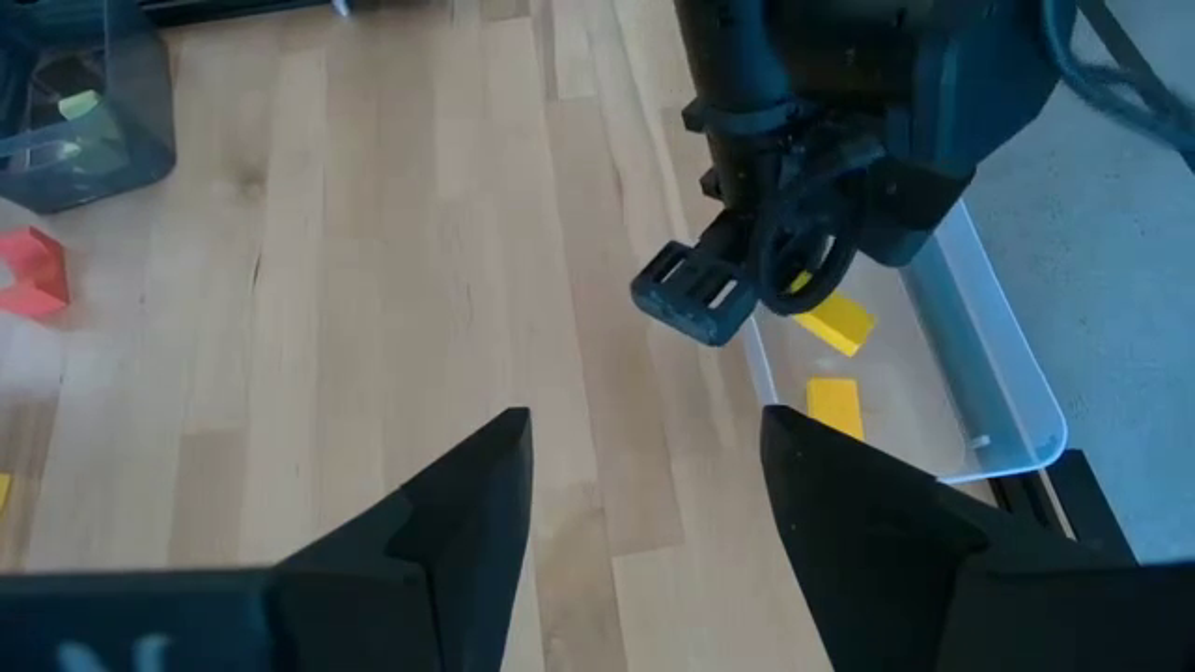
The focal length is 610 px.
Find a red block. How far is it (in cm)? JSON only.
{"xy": [34, 297], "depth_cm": 44.4}
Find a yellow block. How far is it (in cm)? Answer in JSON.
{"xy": [831, 392], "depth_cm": 38.6}
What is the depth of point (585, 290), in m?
0.445
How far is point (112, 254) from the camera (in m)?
0.479
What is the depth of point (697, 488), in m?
0.388
